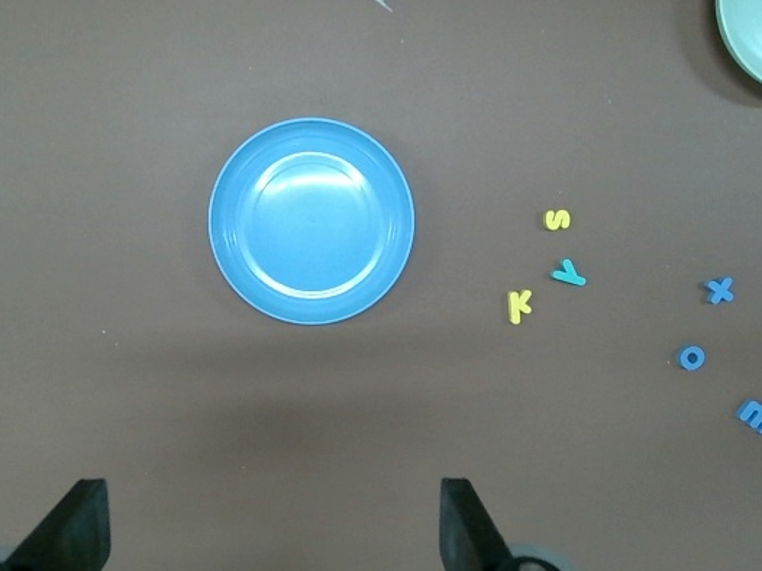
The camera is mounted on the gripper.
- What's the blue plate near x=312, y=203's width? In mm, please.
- I'd estimate 197 millimetres.
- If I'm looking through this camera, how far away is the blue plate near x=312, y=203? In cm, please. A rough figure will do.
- Depth: 55 centimetres.
